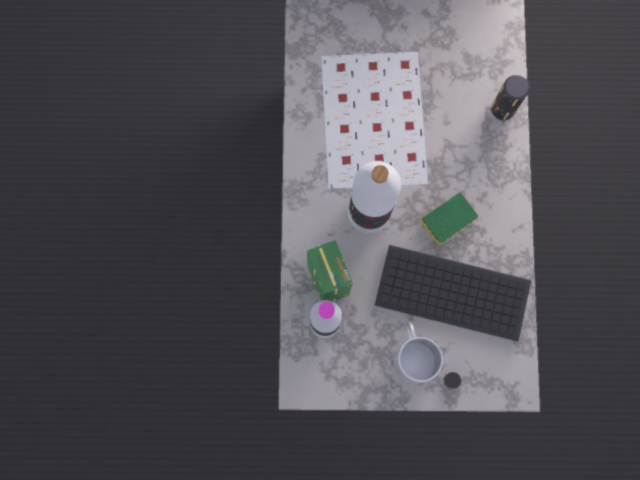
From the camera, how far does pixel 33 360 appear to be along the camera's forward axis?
2.60m

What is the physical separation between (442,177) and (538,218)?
913 mm

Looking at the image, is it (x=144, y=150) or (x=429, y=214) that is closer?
(x=429, y=214)

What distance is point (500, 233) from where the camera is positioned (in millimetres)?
1854

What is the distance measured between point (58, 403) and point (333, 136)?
49.29 inches

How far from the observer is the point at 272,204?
269.3cm

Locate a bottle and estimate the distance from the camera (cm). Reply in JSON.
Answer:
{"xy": [373, 196], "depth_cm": 160.2}

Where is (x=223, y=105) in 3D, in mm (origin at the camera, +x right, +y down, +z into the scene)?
(-300, -418, 2754)

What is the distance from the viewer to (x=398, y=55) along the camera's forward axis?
75.93 inches

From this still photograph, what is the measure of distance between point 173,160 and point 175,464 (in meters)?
0.91

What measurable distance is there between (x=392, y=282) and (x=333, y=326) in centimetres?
20.9

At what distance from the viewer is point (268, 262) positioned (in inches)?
104.66

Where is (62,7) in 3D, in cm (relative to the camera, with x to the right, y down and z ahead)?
(-81.7, -73.8, 281.3)

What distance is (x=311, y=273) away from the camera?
1792mm

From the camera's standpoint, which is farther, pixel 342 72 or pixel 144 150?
pixel 144 150

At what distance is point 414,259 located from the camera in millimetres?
1824

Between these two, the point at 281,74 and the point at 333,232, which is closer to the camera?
the point at 333,232

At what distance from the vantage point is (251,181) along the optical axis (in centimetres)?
270.7
